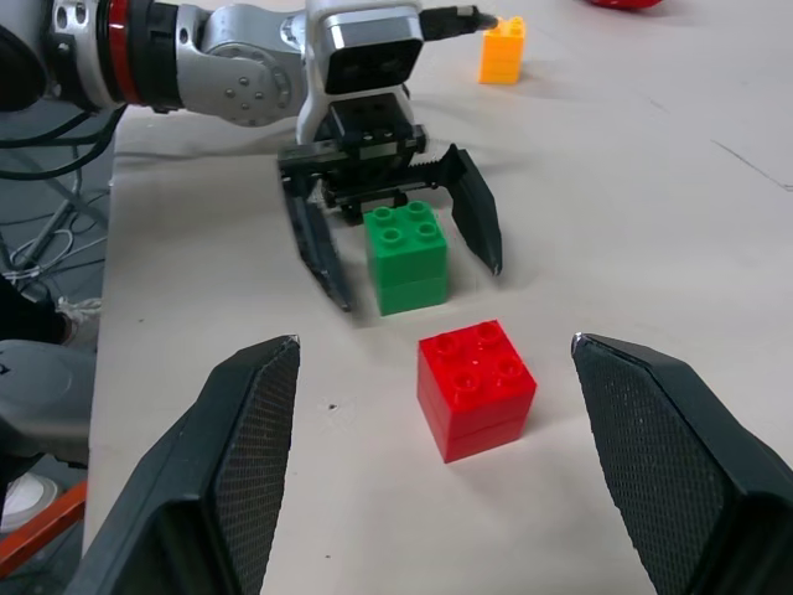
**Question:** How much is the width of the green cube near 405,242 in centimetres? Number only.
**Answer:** 3.2

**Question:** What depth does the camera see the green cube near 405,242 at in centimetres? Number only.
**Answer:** 20.5

